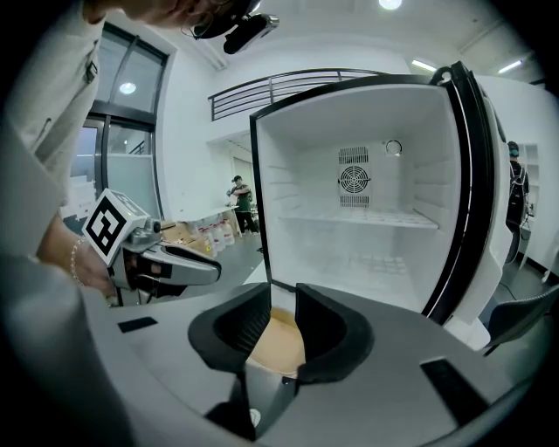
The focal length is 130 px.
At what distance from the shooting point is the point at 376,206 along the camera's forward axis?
348 mm

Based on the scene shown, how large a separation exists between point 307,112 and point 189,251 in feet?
1.14

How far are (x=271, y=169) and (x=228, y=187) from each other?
3807mm

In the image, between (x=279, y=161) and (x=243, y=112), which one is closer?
(x=279, y=161)

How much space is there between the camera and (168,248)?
0.528 ft

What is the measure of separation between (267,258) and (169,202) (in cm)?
252.4

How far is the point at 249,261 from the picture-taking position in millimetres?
2161

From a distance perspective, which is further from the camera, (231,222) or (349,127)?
(231,222)

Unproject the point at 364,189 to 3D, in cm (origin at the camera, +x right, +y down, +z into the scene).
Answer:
(24.8, -9.2, 34.9)

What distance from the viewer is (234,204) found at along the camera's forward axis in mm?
3138

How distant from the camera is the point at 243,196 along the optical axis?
3264mm

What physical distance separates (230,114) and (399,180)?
141.42 inches

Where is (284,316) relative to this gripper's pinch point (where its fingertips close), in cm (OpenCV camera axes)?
(1.4, 16.3, 15.0)

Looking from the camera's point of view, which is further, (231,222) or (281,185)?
(231,222)

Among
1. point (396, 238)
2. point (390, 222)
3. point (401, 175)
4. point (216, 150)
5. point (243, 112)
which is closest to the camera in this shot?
point (390, 222)

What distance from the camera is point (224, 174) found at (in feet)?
11.47

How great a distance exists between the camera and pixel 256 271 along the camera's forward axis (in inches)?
18.61

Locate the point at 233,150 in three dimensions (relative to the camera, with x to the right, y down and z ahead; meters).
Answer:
(-1.490, -2.176, 3.731)

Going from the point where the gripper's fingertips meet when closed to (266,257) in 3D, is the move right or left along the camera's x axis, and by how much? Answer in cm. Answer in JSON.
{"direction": "left", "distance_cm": 3.2}

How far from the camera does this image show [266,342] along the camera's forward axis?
217 millimetres

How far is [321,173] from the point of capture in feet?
1.36

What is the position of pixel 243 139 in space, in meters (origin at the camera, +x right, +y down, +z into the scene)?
(-1.036, -2.205, 3.206)

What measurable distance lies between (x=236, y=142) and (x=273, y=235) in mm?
4121

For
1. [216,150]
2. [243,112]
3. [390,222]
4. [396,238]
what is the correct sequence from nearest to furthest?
[390,222] < [396,238] < [243,112] < [216,150]

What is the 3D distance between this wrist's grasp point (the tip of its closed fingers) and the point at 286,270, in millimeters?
291

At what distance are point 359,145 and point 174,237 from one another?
240.9 cm

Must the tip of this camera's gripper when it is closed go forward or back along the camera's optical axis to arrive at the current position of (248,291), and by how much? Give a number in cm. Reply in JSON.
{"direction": "back", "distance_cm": 1.9}
